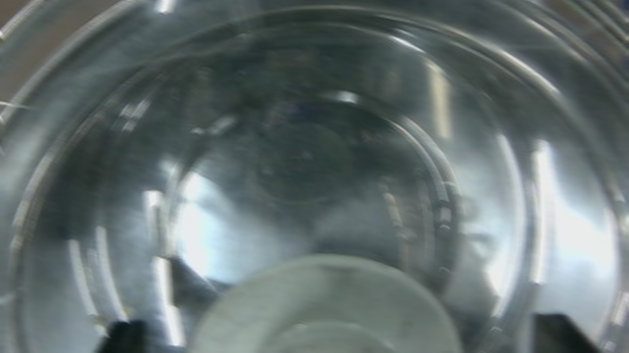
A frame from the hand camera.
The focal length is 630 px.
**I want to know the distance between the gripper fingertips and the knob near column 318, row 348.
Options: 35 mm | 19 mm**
19 mm

